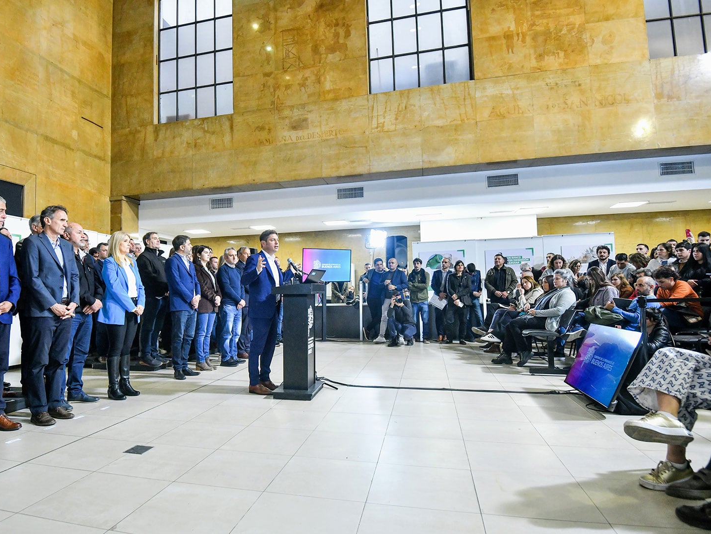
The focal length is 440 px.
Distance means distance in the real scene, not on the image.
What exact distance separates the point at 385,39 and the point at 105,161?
292 inches

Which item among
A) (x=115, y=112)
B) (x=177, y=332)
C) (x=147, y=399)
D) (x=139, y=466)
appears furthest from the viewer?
(x=115, y=112)

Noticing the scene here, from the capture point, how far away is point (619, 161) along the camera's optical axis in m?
9.46

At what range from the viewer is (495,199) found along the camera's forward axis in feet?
32.3

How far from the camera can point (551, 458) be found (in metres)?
2.71

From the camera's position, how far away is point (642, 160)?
30.9ft

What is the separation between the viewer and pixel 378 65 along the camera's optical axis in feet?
32.9

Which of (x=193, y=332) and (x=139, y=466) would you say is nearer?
(x=139, y=466)

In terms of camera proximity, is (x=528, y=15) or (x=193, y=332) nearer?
(x=193, y=332)

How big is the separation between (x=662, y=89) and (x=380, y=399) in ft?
28.4

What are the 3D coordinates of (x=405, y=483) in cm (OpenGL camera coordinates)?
(24, -110, -228)

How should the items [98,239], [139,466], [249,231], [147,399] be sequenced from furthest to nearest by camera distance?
[249,231] > [98,239] > [147,399] > [139,466]

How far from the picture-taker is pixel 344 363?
6.07m

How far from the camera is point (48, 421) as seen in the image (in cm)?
306

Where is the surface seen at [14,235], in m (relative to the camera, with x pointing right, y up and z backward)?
(-4.84, 0.45, -5.79)

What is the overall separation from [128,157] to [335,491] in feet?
36.0

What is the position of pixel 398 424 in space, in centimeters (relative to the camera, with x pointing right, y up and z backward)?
(30, -116, -330)

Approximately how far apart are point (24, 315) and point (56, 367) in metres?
0.48

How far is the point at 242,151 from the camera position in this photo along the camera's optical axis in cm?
1016

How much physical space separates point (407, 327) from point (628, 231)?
7.16m

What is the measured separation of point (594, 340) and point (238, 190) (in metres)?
8.52

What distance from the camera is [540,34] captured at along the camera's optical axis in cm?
931

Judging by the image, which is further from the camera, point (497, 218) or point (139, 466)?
point (497, 218)
